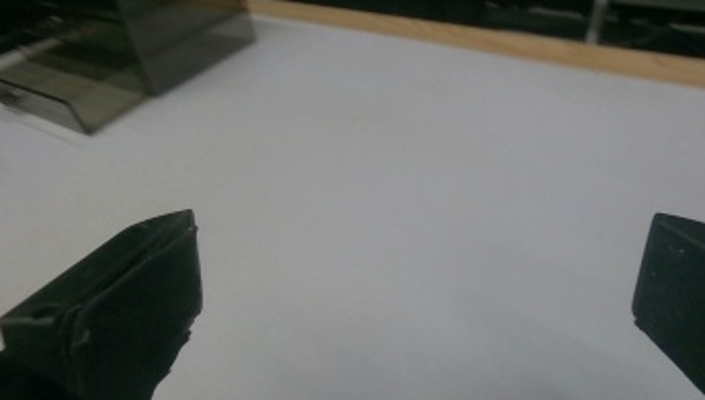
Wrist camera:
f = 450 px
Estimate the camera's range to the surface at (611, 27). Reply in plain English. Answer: 54.5 inches.
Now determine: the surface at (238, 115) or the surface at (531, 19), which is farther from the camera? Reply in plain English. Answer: Looks like the surface at (531, 19).
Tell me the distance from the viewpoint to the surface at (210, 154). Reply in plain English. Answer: Somewhere near 12.8 inches.
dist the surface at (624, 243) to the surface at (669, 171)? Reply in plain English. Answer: Straight line: 2.8 inches.
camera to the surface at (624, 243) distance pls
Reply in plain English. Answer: Depth: 8.6 inches.
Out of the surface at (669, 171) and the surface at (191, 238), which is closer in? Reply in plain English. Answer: I'd say the surface at (191, 238).
